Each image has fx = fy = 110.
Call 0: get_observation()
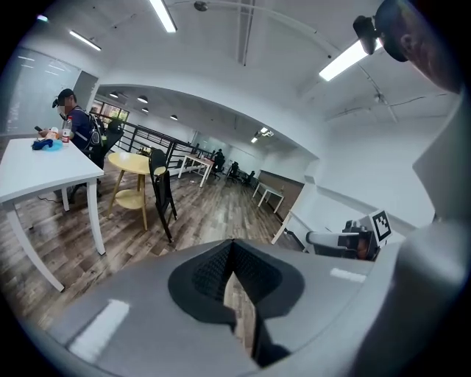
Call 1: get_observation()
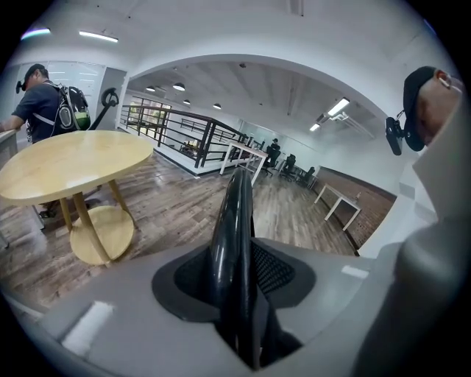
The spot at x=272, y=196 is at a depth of two hundred thirty-nine centimetres.
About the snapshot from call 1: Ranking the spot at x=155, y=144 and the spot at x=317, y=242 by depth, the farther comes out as the spot at x=155, y=144.
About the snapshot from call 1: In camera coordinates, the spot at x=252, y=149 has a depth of two hundred nineteen centimetres.
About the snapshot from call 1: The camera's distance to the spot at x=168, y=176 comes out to one hundred fifty-six centimetres.
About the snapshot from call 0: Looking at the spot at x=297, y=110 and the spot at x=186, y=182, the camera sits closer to the spot at x=297, y=110.
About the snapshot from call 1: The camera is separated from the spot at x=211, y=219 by one hundred fifteen centimetres.
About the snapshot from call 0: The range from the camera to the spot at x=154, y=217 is one hundred twenty-eight centimetres.
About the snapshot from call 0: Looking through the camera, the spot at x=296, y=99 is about two hundred eleven centimetres away.
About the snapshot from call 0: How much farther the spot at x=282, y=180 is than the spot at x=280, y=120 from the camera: two hundred twenty-five centimetres.
